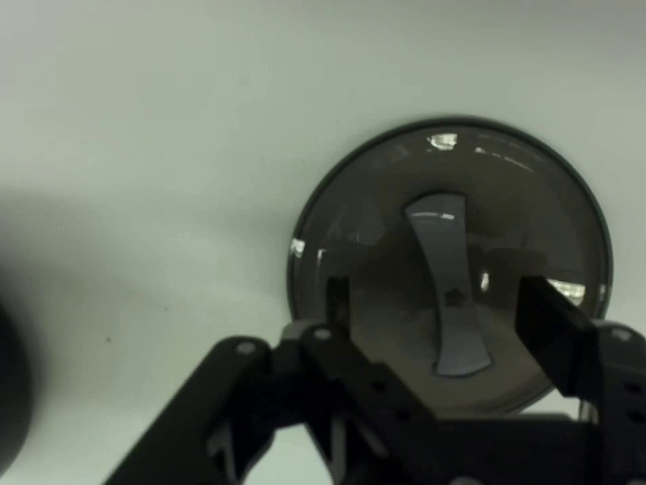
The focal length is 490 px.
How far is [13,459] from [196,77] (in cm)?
16.0

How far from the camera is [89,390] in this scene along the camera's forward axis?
200 mm

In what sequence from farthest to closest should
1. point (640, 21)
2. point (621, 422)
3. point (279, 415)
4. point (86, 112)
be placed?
1. point (86, 112)
2. point (640, 21)
3. point (279, 415)
4. point (621, 422)

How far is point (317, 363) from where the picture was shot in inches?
4.41

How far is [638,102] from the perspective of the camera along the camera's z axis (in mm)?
160

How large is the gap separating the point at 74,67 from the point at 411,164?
120 millimetres

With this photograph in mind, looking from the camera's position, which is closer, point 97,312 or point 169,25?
point 169,25

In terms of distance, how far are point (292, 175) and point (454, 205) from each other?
5.7cm

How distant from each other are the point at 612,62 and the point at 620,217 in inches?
2.02

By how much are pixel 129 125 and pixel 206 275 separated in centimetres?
5.9

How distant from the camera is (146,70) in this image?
6.72 inches

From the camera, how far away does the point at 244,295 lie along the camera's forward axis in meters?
0.186

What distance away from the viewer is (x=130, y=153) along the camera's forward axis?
17.7cm

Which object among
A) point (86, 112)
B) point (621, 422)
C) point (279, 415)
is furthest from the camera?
point (86, 112)

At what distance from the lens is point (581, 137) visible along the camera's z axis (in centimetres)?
16.4

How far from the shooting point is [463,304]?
0.175 m

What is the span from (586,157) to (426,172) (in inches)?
2.12

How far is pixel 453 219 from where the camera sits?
169 mm

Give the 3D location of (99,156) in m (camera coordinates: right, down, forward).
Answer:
(-0.079, -0.031, 0.178)

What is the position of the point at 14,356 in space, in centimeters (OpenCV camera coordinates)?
(-10.9, 4.0, 17.8)

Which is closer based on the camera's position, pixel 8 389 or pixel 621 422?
pixel 621 422

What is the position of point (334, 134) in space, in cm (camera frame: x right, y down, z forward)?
(0.4, -3.7, 17.0)

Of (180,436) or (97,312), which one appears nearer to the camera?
(180,436)
